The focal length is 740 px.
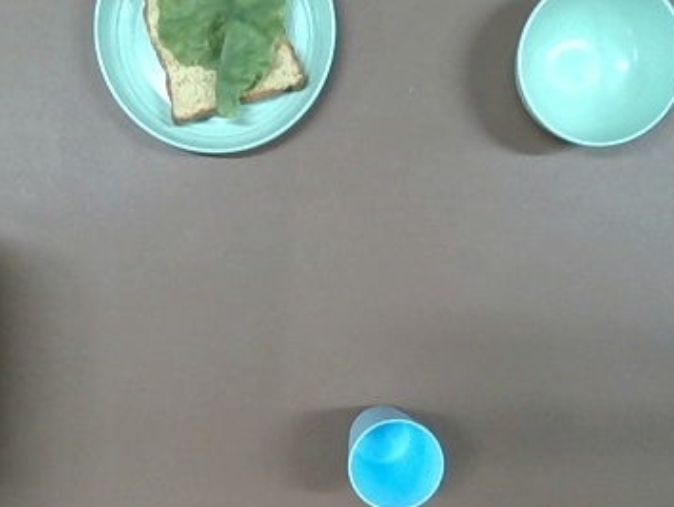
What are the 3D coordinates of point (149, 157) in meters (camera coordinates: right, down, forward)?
(-0.164, -0.084, 0.641)

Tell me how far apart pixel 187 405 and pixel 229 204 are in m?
0.18

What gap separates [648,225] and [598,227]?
0.04 metres

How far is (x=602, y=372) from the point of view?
68.5 cm

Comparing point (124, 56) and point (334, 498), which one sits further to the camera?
point (334, 498)

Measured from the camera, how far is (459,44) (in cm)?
66.1

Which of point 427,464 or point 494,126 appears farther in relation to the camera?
point 494,126

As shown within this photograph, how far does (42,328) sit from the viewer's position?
63.9cm

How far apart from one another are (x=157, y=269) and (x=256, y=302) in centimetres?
9.2

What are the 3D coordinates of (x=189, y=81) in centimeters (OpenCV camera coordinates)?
(-12.4, -14.4, 62.2)

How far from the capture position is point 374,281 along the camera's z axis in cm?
66.3

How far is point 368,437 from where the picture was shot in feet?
2.15

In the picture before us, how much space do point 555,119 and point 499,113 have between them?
0.152 feet

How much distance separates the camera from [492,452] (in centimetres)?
67.9

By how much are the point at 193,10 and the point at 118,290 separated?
0.24 m

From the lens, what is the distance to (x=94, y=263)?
0.64m

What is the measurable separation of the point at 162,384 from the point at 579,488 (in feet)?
1.30

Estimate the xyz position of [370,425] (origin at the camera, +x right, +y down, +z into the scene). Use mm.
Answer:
(27, 144, 611)

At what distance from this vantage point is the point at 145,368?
2.127 ft

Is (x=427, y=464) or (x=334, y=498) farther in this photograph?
(x=334, y=498)

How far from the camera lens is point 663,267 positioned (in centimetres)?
68.5
